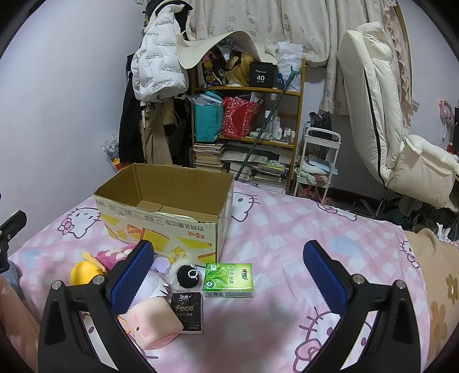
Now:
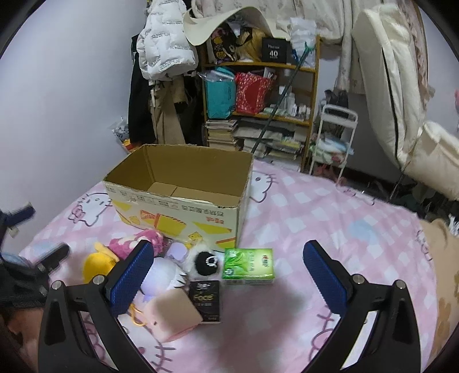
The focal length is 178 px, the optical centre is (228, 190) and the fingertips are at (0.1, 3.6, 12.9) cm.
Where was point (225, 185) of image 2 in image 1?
[207, 204]
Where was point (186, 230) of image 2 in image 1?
[170, 245]
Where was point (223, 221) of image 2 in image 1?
[204, 236]
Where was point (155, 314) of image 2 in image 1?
[139, 320]
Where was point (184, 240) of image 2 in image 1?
[168, 254]
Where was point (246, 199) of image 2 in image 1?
[227, 218]
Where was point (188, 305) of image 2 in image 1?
[171, 313]
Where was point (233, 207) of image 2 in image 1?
[212, 222]
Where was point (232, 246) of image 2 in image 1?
[213, 261]
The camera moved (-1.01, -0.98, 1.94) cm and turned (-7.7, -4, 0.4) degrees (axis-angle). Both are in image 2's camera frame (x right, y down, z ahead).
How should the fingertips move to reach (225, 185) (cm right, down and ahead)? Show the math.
Same point in image 1: (207, 204)
Lens distortion: small
With the camera's turn undone = (207, 204) rotated by (7.7, 4, -0.4) degrees = (220, 180)
Disparity in x = 220 - 225 = -5 px, too small to triangulate
Estimated depth: about 37.3 cm
Right of the camera = (x - centre x) * depth / focal length = (225 - 228) * 37.3 / 178 = -0.6 cm
Down from the camera = (y - centre y) * depth / focal length = (185 - 190) * 37.3 / 178 = -1.0 cm
From the fingertips = (right, down, depth) - fingertips = (-0.6, -1.0, 37.3) - (0.1, 3.6, 12.9) = (-0.7, -4.6, 24.4) cm
Would the fingertips close on that exact spot? no
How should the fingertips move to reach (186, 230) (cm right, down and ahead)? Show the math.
Same point in image 1: (170, 245)
Lens distortion: too large to triangulate
Estimated depth: about 26.4 cm
Right of the camera: about -6.5 cm
Down from the camera: about 6.2 cm
From the fingertips = (right, down, depth) - fingertips = (-6.5, 6.2, 26.4) - (0.1, 3.6, 12.9) = (-6.6, 2.6, 13.5) cm
Would the fingertips close on that exact spot? no
